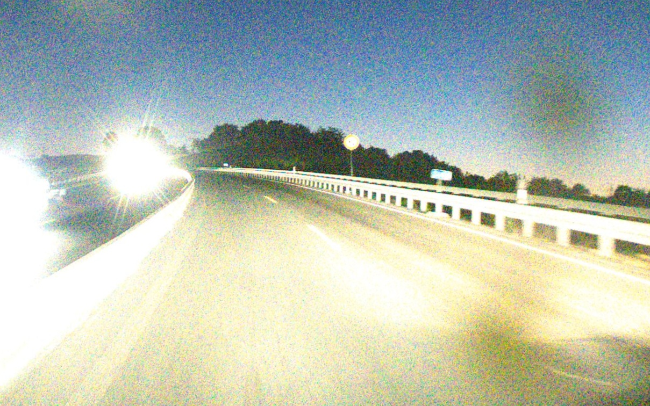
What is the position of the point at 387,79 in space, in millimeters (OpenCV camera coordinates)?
(3226, -6100, 44988)

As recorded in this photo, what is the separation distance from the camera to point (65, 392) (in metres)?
5.74

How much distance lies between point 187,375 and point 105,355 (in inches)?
38.4

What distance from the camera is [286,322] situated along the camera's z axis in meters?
8.37

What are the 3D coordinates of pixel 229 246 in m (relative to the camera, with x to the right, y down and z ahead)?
(-1.73, 0.75, 15.74)

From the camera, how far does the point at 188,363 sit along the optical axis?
21.4ft

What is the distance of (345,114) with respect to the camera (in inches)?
1772

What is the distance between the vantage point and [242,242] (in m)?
16.4

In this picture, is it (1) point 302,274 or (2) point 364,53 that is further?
(2) point 364,53

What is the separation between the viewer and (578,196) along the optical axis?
1700cm

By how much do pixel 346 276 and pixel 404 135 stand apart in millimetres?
33659

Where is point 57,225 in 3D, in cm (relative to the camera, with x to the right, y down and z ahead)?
(-625, 50, 2004)

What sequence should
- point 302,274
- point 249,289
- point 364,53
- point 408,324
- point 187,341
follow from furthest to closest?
point 364,53, point 302,274, point 249,289, point 408,324, point 187,341

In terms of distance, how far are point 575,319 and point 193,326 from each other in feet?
12.4

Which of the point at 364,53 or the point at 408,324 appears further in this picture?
the point at 364,53

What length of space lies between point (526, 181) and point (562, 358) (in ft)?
41.5

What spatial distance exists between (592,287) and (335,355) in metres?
5.26

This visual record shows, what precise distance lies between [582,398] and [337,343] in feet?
7.33

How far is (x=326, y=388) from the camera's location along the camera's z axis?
5.96 m

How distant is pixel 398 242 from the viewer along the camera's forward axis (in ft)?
55.8

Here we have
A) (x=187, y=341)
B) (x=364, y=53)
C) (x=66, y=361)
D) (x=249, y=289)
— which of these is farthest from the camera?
(x=364, y=53)

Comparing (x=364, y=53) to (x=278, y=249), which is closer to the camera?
(x=278, y=249)

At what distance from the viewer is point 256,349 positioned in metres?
7.11
